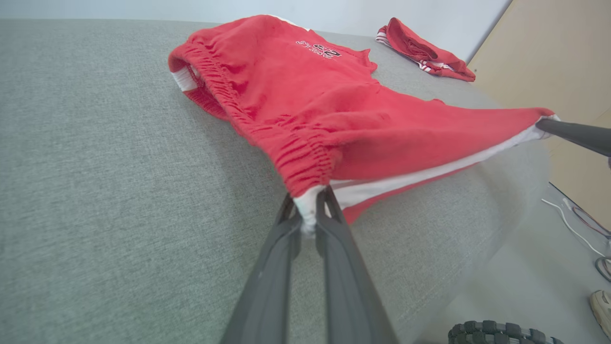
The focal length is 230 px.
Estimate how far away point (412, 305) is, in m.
0.164
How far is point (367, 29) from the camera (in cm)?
71.5
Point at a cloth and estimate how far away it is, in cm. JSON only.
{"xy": [436, 60], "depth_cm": 43.5}
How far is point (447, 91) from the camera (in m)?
0.407
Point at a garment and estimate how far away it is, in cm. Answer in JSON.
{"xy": [280, 85], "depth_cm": 21.5}
